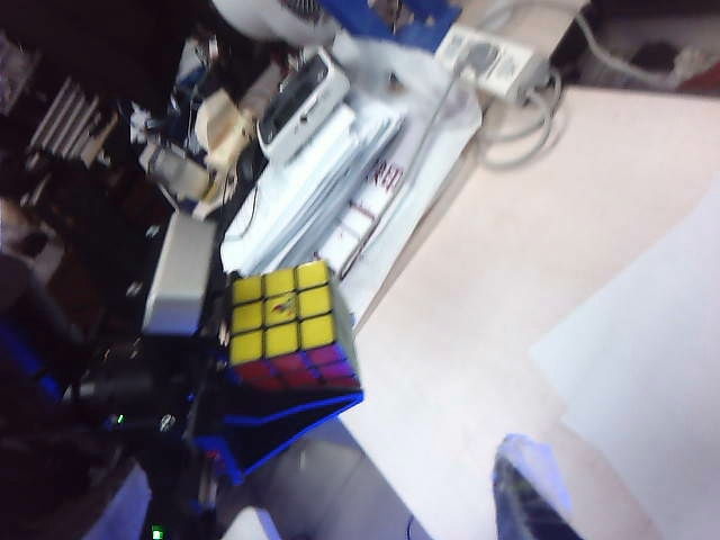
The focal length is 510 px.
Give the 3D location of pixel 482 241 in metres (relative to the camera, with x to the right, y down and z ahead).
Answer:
(0.124, -0.029, 0.550)

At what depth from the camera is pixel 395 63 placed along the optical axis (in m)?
0.729

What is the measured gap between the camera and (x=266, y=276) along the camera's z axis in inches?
11.68

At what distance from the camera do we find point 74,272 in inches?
96.31

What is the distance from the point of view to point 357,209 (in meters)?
0.687

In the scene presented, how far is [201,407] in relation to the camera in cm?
26.3

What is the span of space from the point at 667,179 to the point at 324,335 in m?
0.341

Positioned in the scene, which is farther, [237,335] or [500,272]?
[500,272]

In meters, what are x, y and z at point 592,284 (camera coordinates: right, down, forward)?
(0.194, 0.013, 0.441)

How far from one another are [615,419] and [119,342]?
346 mm

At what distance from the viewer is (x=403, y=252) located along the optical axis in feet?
2.044

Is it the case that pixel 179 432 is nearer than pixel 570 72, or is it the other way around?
pixel 179 432

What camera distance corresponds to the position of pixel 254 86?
1.128 m

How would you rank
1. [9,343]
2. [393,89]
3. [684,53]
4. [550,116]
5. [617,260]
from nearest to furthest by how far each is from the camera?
[9,343] → [617,260] → [684,53] → [550,116] → [393,89]

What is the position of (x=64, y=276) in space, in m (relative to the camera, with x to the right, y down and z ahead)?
(-1.427, 0.037, 2.432)

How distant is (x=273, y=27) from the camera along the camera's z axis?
843 millimetres

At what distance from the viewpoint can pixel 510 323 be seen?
1.578ft

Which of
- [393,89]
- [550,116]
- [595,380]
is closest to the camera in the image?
[595,380]

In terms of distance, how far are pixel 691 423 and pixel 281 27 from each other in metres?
0.789

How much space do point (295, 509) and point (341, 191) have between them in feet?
4.277

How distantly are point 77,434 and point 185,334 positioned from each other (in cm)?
11.2

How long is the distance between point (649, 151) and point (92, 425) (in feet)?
1.568

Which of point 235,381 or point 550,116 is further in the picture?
point 550,116
